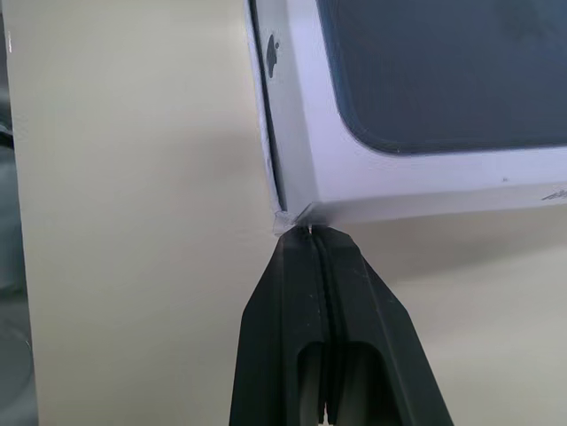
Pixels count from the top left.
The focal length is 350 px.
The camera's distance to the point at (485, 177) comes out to 8.4 centimetres.
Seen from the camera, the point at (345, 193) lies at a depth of 7.8 centimetres.
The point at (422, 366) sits 5.8 centimetres from the camera.
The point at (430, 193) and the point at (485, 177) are 1.6 centimetres apart.
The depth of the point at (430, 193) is 8.1 centimetres.
